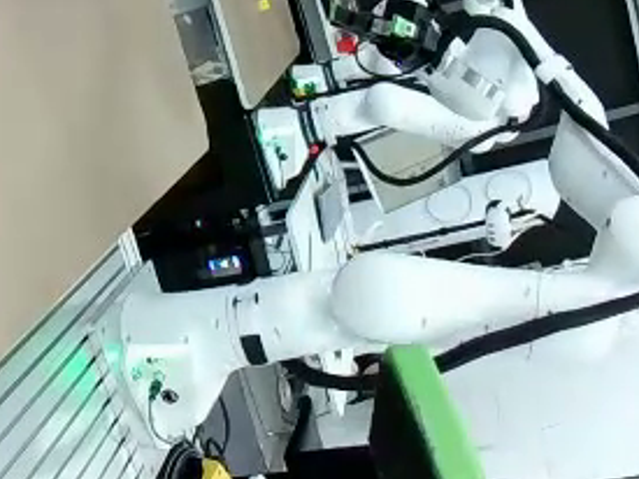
pixel [291, 196] z-depth = 2.30m
camera range to pixel [284, 22] = 3.10m
distance camera to pixel [300, 349] = 1.06m
pixel [300, 349] to pixel [291, 140] straight line = 1.27m
range pixel [556, 426] to pixel [619, 166] = 3.26m
depth reading for pixel [291, 140] = 2.26m
pixel [556, 426] depth from viewpoint = 4.06m
range pixel [593, 45] to pixel [291, 196] = 3.33m
